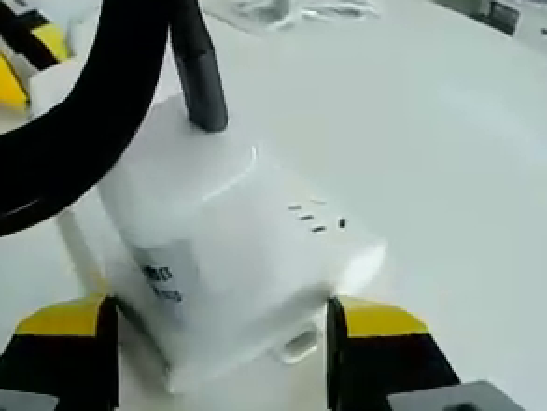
distance from camera to the spot at pixel <439, 98>: 0.336 m.
Euclidean distance the spot at pixel <501, 163> to the spot at pixel <439, 98>: 0.103 m.
point-to-point distance the spot at pixel <469, 410>–the spot at pixel <142, 318>: 0.088 m.
nearer item, the spot at pixel <163, 333> vs the spot at pixel <501, 163>: The spot at pixel <163, 333>.
distance between the spot at pixel <282, 378> and the spot at pixel <465, 376>: 0.072 m.
the spot at pixel <469, 410> depth value: 0.063 m.
estimated depth of the spot at pixel <282, 378>: 0.127 m.
